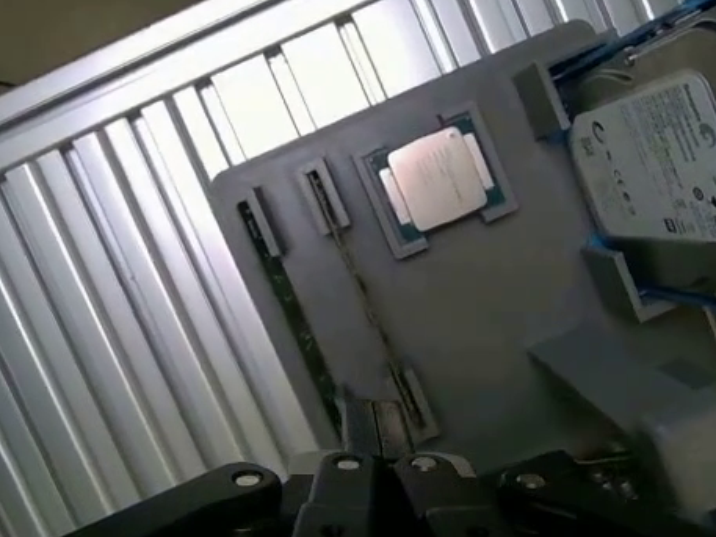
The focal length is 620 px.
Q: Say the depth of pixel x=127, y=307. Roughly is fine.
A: 325 millimetres.
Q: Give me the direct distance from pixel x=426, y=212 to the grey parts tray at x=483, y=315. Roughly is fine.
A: 63 millimetres.
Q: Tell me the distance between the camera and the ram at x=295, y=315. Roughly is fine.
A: 308 millimetres.
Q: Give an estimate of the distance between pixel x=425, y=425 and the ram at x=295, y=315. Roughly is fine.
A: 83 millimetres.
